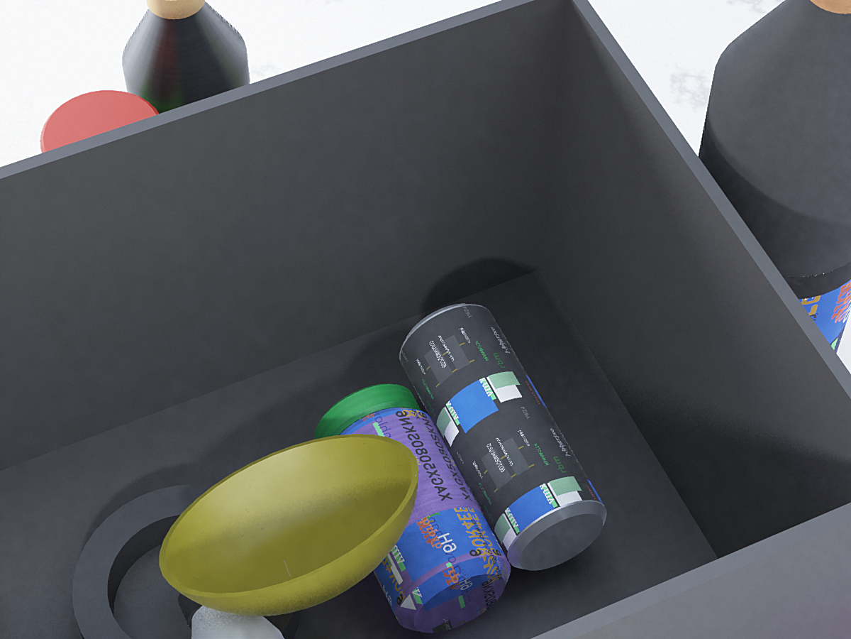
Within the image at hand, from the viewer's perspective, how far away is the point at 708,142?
2.756 feet

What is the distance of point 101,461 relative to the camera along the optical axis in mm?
981

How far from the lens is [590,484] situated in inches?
35.67

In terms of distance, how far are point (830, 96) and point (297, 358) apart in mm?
351

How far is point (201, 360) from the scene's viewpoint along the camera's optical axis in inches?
38.55

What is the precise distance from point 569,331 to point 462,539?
0.180m

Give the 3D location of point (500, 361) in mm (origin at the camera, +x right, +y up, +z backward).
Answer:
(37, -21, -935)

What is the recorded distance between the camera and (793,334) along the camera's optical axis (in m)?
0.775

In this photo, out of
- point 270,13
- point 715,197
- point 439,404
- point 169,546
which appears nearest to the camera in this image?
point 715,197

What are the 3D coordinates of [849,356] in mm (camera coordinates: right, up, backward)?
(230, -20, -1024)

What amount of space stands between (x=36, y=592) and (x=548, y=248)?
0.326 m

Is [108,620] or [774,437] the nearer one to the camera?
[774,437]

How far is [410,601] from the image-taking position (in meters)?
0.886

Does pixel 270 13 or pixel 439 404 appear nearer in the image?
pixel 439 404

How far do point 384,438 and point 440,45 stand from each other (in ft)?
0.605

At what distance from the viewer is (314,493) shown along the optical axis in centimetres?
90.7

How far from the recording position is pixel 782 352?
2.598 feet
